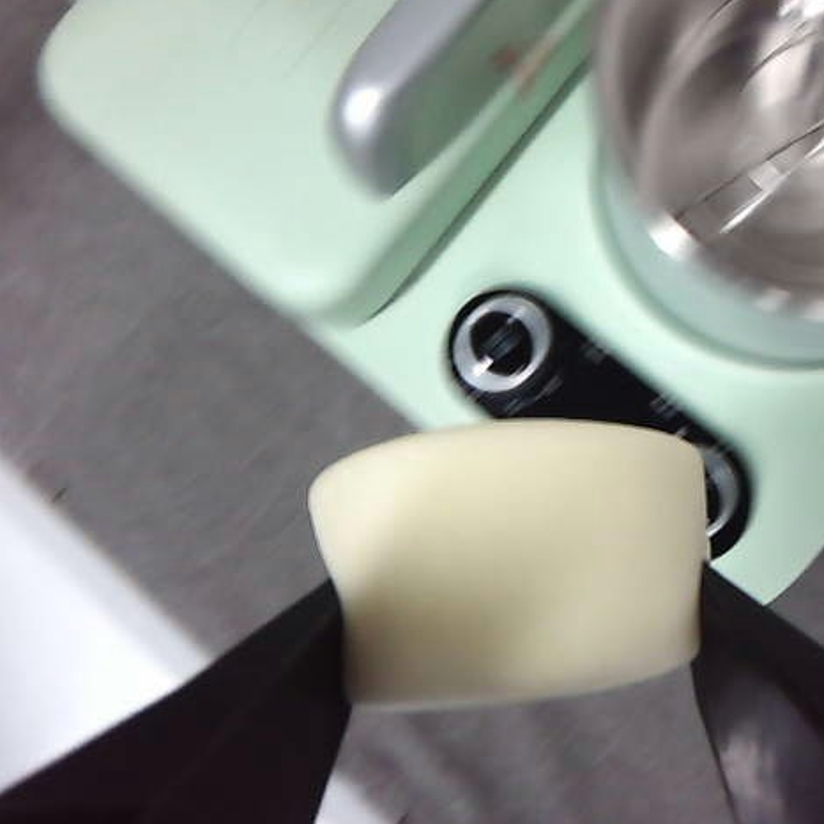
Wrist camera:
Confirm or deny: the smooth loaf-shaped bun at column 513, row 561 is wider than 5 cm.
No

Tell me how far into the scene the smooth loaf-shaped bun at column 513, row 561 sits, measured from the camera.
Approx. 0.095 m

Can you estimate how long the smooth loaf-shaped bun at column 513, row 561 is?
Approx. 0.050 m

